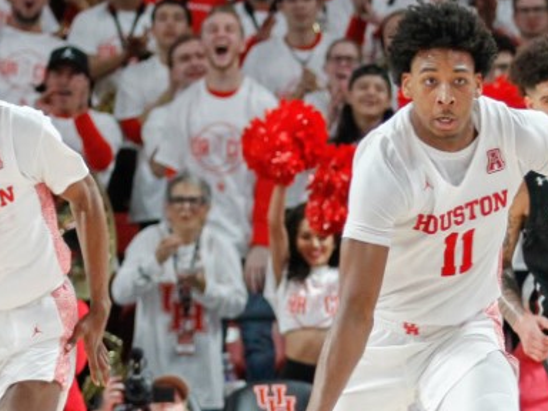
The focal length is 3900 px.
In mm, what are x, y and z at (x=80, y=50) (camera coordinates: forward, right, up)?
(24173, -1195, 957)

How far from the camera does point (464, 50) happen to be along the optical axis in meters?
13.0

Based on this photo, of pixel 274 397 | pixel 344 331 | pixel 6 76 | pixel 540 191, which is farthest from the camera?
pixel 6 76

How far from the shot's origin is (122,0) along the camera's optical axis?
86.3 feet

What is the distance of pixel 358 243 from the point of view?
39.9 ft

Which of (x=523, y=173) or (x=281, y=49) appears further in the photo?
(x=281, y=49)

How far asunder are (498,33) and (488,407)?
469 inches

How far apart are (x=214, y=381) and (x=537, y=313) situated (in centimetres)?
638

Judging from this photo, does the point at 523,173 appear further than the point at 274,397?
No

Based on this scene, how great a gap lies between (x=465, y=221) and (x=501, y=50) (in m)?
10.1

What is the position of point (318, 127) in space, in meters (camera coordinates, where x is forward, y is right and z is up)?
(21.57, 0.25, 0.43)

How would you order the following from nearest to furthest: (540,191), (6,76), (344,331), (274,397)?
(344,331) → (540,191) → (274,397) → (6,76)

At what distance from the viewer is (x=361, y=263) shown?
476 inches

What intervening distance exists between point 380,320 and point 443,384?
0.38m

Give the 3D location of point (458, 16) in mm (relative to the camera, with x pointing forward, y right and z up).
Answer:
(12946, 614, 628)

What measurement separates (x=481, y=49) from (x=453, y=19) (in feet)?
0.84

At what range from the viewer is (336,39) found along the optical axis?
2622 centimetres

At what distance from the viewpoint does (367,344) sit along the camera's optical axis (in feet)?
42.9

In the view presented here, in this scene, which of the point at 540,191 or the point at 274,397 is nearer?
the point at 540,191

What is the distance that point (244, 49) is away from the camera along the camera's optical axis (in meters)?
25.9

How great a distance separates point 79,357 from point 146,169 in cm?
271

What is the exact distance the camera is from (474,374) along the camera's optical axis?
43.4 ft

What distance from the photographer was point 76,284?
68.0ft
